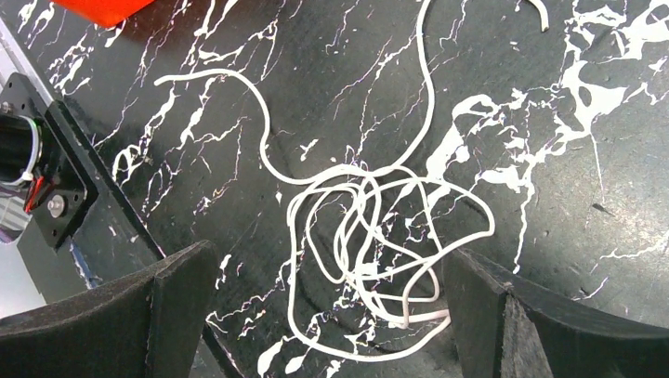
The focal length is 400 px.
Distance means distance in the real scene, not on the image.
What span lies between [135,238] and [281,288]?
0.473 ft

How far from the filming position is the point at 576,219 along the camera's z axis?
174mm

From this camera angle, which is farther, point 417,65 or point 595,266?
point 417,65

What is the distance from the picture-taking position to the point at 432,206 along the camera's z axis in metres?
0.20

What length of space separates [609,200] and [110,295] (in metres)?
0.19

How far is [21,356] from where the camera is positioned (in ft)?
0.20

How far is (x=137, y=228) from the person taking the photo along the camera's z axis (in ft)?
1.04

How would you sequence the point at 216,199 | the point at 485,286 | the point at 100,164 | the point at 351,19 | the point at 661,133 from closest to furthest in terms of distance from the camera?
the point at 485,286 < the point at 661,133 < the point at 351,19 < the point at 216,199 < the point at 100,164

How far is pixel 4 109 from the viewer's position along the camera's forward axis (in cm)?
41.8

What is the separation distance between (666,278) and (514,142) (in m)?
0.08

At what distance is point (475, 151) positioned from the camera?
199mm

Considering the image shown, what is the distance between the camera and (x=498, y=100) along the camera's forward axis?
0.647 feet

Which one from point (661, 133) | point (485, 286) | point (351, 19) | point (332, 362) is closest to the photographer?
point (485, 286)

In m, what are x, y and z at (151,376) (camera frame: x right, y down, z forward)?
(-0.046, 0.047, 0.100)

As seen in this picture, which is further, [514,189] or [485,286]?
[514,189]

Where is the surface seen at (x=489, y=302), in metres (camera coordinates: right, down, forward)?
(0.039, 0.029, 0.100)

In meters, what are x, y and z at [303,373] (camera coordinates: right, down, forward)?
(-0.018, 0.106, 0.228)

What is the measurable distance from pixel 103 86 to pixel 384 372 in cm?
32.9

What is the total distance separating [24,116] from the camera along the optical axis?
0.38m

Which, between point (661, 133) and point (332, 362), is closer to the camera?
point (661, 133)

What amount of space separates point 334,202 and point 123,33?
25.9 centimetres

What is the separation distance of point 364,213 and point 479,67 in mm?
96

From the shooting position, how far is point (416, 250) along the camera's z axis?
0.676 ft
